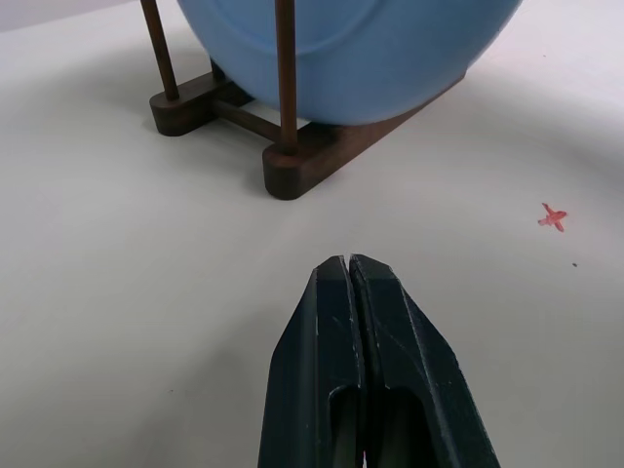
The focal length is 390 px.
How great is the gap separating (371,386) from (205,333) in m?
0.089

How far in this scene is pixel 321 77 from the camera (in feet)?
0.538

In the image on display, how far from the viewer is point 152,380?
12.3 cm

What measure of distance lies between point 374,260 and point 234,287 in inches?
3.15

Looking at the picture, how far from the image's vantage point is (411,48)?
0.145 m

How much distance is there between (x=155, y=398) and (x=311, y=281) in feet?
0.246

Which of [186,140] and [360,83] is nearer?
[360,83]

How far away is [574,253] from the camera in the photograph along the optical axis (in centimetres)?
16.9

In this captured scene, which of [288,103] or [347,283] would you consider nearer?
[347,283]

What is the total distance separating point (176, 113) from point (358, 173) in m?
0.110

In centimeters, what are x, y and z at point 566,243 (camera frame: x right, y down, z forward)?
(11.6, 0.3, 17.3)

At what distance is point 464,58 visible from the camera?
0.154 m

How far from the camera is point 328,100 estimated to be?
0.174 meters

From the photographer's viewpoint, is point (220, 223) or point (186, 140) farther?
point (186, 140)

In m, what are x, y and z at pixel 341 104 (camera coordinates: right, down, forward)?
(0.014, -0.060, 0.175)

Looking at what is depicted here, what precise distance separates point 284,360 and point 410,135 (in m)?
0.202

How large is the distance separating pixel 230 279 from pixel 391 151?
12.5cm

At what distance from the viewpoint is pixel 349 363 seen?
6.1 cm

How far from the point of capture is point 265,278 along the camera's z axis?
0.509 ft

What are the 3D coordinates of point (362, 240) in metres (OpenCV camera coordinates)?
(0.022, 0.002, 0.173)

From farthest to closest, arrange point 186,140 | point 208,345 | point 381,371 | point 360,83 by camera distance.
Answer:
point 186,140 > point 360,83 > point 208,345 > point 381,371

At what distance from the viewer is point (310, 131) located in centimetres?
20.1

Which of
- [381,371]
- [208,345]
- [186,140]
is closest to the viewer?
[381,371]
